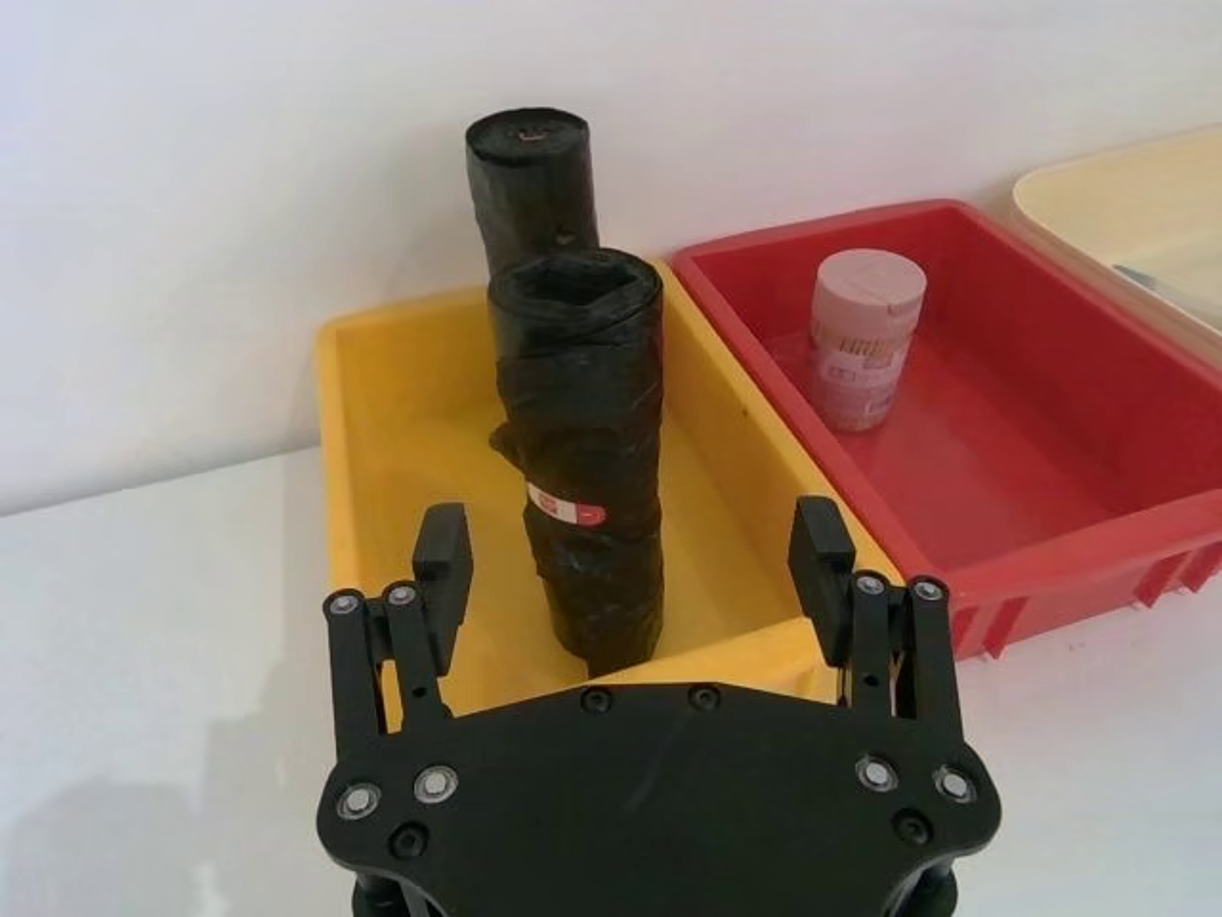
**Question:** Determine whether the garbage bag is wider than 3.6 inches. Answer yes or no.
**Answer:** no

